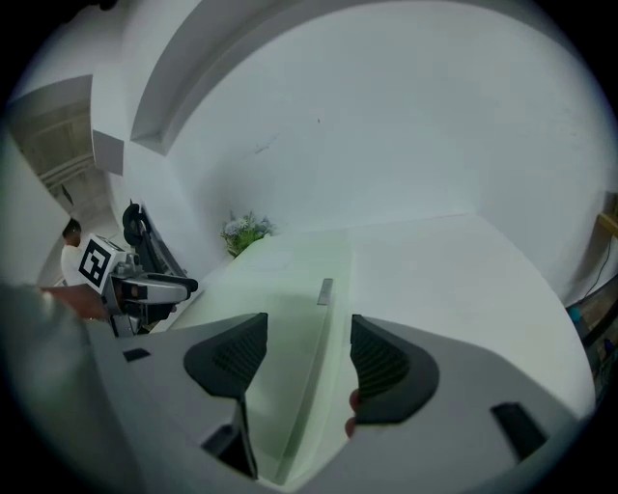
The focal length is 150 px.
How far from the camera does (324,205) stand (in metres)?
0.39

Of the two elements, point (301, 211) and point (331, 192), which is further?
point (301, 211)

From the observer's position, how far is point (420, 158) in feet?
0.81

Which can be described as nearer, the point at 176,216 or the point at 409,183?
the point at 409,183

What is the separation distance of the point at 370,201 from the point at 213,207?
60.1 centimetres

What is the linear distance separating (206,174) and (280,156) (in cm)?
35.0

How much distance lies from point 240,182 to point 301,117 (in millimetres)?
278

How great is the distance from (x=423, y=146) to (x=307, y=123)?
26.7 cm

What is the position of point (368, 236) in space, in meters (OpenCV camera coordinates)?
(0.135, -0.017, 0.323)

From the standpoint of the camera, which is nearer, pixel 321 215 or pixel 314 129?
pixel 314 129

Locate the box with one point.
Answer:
(280, 290)

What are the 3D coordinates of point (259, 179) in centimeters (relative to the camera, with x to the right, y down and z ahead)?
(-15.4, -19.7, 41.0)

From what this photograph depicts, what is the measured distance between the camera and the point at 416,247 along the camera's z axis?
238 millimetres

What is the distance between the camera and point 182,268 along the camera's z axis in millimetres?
596

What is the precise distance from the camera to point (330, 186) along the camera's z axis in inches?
13.92

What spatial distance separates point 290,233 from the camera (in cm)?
46.2

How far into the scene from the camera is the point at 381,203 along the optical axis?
12.99 inches

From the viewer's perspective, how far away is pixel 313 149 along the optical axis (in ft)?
1.04
